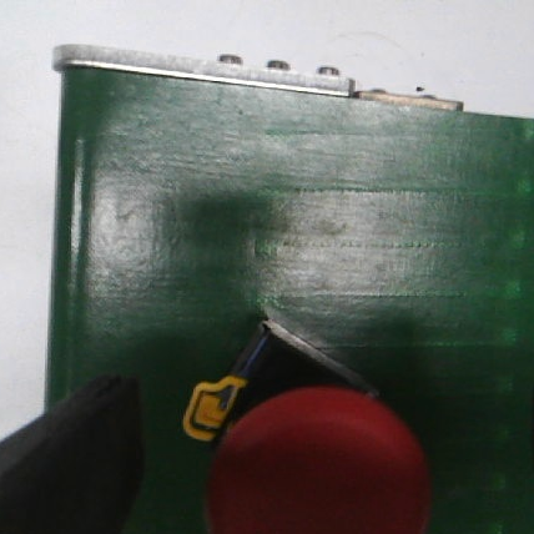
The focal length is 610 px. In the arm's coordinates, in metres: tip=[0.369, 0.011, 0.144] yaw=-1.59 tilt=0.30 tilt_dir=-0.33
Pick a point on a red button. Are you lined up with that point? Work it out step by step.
Red button: pixel (320, 488)
Spot straight below the gripper: (329, 432)
Error right in the picture: about -0.002 m
Error up in the picture: about -0.010 m
Picture right, in the arm's axes = (cos(yaw), sin(yaw)) = (cos(-1.59), sin(-1.59)) = (-0.019, -1.000)
Picture up, in the arm's axes = (-sin(yaw), cos(yaw)) = (1.000, -0.019)
Move = error right * picture right + error up * picture up = -0.002 * (-0.019, -1.000) + (-0.010) * (1.000, -0.019) = (-0.010, 0.002) m
New position = tip + move = (0.369, 0.011) + (-0.010, 0.002) = (0.359, 0.013) m
Distance to move = sqrt((-0.010)^2 + 0.002^2) = 0.010 m
Lined up (within 0.02 m)? 0.010 < 0.02, so yes
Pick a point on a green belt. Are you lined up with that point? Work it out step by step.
Green belt: pixel (372, 225)
Spot straight below the gripper: (329, 432)
Error right in the picture: about 0.017 m
Error up in the picture: about 0.043 m
Picture right, in the arm's axes = (cos(yaw), sin(yaw)) = (cos(-1.59), sin(-1.59)) = (-0.019, -1.000)
Picture up, in the arm's axes = (-sin(yaw), cos(yaw)) = (1.000, -0.019)
Move = error right * picture right + error up * picture up = 0.017 * (-0.019, -1.000) + 0.043 * (1.000, -0.019) = (0.043, -0.018) m
New position = tip + move = (0.369, 0.011) + (0.043, -0.018) = (0.412, -0.007) m
Distance to move = sqrt(0.043^2 + (-0.018)^2) = 0.047 m
Lined up (within 0.02 m)? 0.047 >= 0.02, so no
